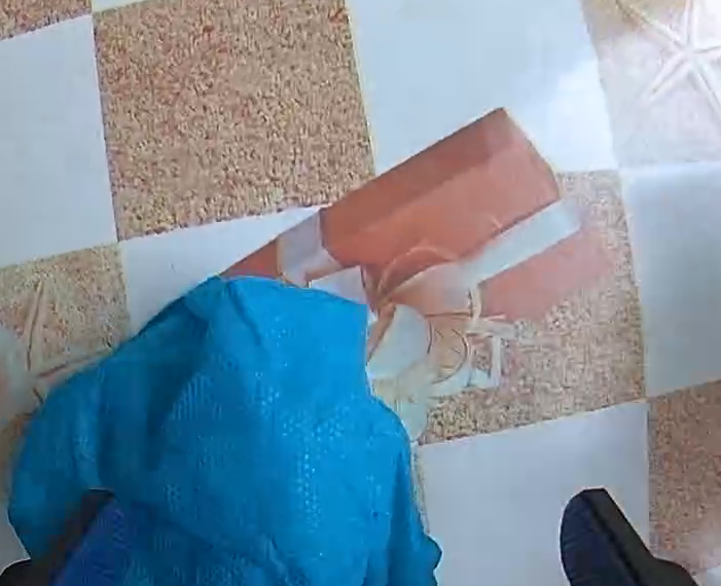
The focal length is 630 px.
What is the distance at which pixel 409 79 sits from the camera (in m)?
0.154

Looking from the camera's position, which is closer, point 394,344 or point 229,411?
point 229,411

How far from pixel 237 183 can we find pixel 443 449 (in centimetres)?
8.5

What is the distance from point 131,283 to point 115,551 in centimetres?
6.9

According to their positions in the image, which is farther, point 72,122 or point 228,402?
point 72,122

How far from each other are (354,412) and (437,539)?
51 mm

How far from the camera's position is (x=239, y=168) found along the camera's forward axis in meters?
0.152

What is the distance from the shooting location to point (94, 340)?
0.150m

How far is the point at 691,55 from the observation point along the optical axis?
16.1 cm

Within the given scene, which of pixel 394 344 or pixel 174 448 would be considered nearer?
pixel 174 448

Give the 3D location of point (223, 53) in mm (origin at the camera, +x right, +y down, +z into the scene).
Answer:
(-34, -61, 150)

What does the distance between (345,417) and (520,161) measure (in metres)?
0.079

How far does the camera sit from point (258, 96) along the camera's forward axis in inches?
5.97

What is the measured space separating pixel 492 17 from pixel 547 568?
0.153m

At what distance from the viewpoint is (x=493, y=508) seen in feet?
0.527

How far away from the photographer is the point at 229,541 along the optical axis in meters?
0.120

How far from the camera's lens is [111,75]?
14.8cm

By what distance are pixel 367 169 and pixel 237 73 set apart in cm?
4.1

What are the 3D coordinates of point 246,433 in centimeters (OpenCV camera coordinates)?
(-2.3, 2.8, 12.3)

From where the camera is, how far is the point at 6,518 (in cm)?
15.0

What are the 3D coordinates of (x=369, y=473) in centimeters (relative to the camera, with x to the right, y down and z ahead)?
(0.2, 4.0, 13.5)
